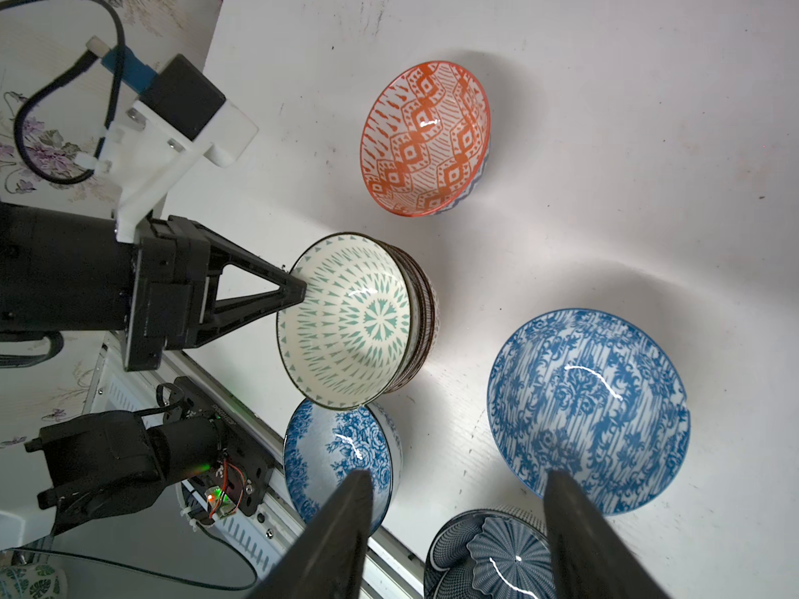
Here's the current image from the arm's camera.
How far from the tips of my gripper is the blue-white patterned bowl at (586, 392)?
approximately 18.6 cm
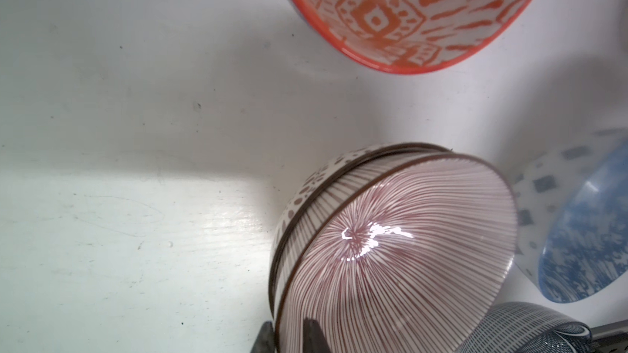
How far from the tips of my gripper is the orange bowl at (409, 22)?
approximately 13.4 cm
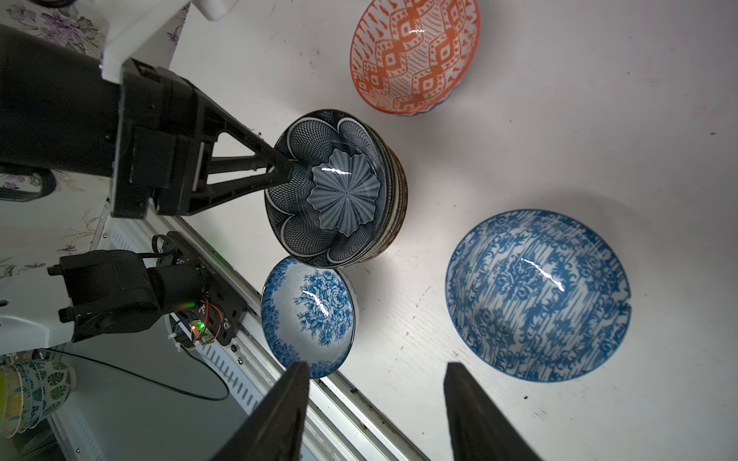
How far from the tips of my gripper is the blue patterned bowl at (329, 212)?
approximately 16.5 cm
